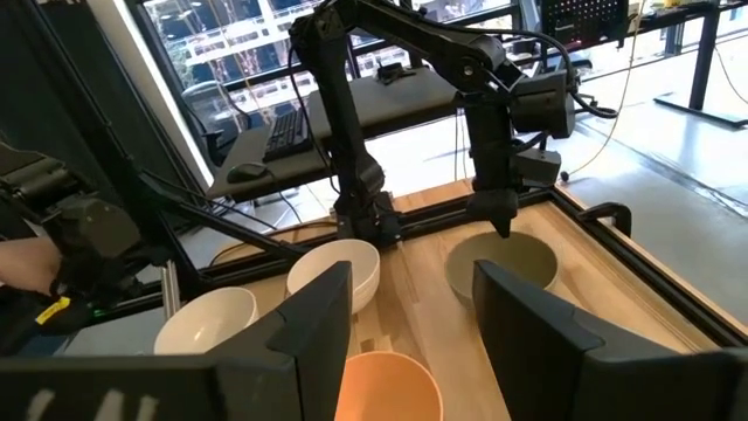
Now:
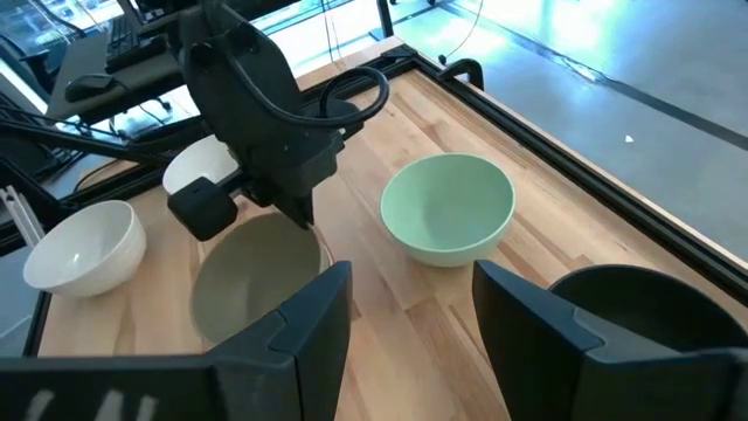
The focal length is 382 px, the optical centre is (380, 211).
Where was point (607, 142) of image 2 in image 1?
out of view
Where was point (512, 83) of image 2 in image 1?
[645, 212]
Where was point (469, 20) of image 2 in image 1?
[598, 141]
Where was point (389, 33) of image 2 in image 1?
hidden
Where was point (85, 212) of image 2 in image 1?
[214, 294]
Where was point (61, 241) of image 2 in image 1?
[189, 318]
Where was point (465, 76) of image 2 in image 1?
[610, 219]
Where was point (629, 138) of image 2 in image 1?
out of view
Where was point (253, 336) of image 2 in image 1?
on the gripper
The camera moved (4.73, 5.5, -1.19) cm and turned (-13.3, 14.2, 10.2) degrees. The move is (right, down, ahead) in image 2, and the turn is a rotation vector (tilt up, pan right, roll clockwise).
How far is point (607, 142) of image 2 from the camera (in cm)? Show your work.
Same point in image 1: out of view, so can't triangulate
Estimated depth ~ 173.6 cm
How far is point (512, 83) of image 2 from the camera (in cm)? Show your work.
Same point in image 1: (645, 212)
Lens distortion: small
Without the rotation = (645, 212) rotated by (13.3, -14.2, -10.2) degrees = (519, 92)
Disparity in y = 92 - 83 = 9 px, too small to triangulate
Estimated depth ~ 222.9 cm
